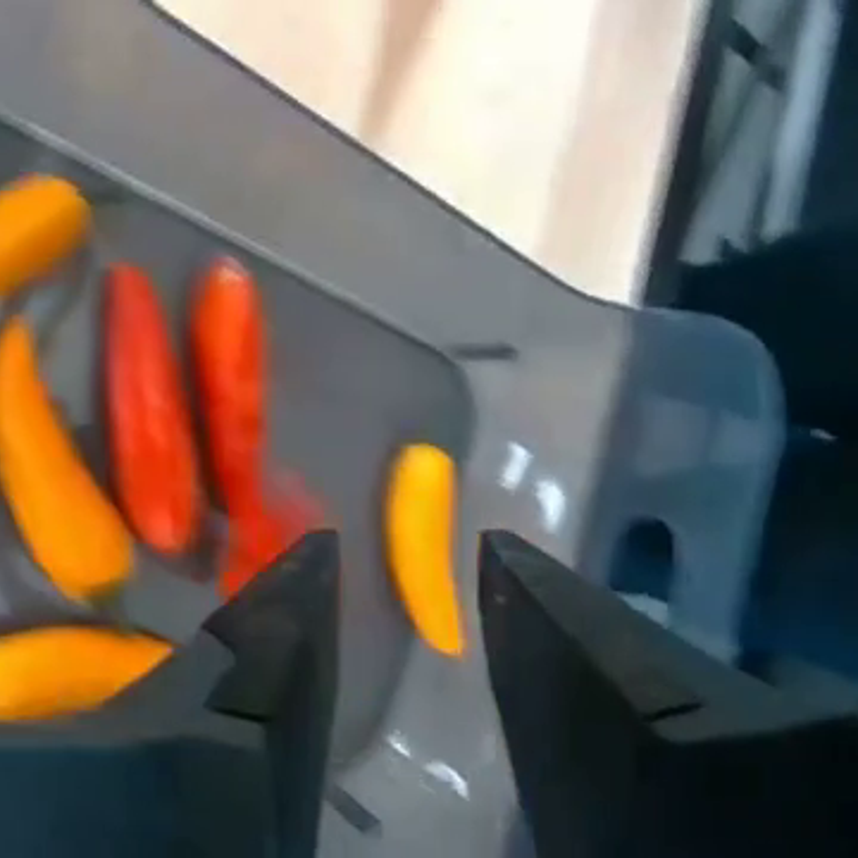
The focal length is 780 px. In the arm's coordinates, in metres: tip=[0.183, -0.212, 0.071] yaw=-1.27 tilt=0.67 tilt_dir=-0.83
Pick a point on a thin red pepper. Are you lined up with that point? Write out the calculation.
Thin red pepper: at (156, 465)
Going straight down, the gripper lands at: (205, 503)
Offset right in the picture ≈ -0.012 m
Offset up in the picture ≈ 0.009 m
Picture right, in the arm's axes = (cos(yaw), sin(yaw)) = (cos(-1.27), sin(-1.27)) = (0.296, -0.955)
Picture up, in the arm's axes = (-sin(yaw), cos(yaw)) = (0.955, 0.296)
Move = offset right × picture right + offset up × picture up = -0.012 × (0.296, -0.955) + 0.009 × (0.955, 0.296) = (0.005, 0.014) m
Target = tip + move = (0.183, -0.212) + (0.005, 0.014) = (0.188, -0.198) m
Length of the move = √(0.005² + 0.014²) = 0.015 m
Lined up (within 0.02 m)? 0.015 < 0.02, so yes
